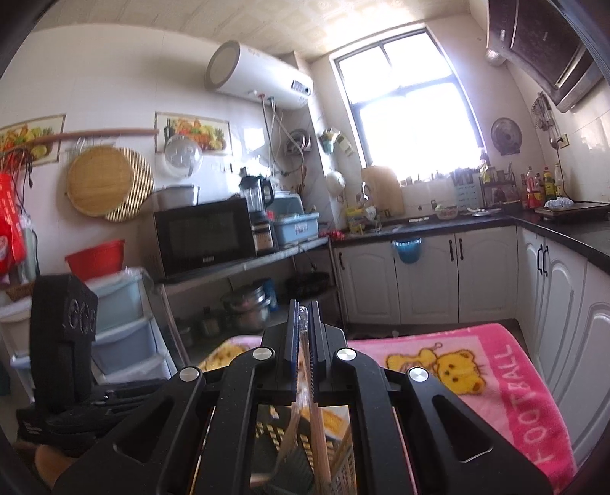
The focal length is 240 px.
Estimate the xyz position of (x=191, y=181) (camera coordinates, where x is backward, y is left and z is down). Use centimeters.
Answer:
(-122.4, 65.6, -40.7)

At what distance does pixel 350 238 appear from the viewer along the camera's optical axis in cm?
154.9

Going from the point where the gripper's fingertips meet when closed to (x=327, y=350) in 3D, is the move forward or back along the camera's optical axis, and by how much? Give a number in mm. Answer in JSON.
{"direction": "back", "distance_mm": 45}

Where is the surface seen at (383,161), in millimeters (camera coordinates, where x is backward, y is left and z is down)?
(-1913, -723, -801)

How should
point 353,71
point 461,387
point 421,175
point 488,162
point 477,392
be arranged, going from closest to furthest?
point 477,392
point 461,387
point 488,162
point 421,175
point 353,71

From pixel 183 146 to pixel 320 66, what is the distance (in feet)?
5.941

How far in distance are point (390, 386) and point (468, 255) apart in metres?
1.387

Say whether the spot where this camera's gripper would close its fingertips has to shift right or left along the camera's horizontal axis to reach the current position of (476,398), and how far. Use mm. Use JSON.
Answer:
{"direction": "right", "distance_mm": 284}

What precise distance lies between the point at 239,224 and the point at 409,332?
4.189ft

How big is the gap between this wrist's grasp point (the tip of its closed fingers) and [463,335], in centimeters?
51.8

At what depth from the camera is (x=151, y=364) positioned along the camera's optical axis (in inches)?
25.85

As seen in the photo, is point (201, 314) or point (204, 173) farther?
point (204, 173)

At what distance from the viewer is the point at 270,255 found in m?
1.149

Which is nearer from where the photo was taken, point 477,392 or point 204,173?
point 477,392

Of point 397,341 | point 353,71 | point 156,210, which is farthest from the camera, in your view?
point 353,71

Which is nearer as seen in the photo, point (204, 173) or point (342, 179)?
point (204, 173)

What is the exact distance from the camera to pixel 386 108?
178.7 centimetres

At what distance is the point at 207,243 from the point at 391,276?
111.2cm

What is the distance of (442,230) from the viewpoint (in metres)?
1.179

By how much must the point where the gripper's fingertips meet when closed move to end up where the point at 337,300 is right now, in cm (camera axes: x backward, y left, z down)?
(-152.1, -25.1, 32.7)

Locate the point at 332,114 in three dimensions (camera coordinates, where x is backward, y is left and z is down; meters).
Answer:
(-1.985, -0.288, -1.327)

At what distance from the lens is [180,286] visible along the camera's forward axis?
77.1 cm

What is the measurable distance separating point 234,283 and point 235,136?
1.046 metres

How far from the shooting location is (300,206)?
5.538 ft

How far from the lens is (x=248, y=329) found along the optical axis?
1.052m

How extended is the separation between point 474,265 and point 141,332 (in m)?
1.646

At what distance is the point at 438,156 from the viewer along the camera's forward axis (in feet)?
5.276
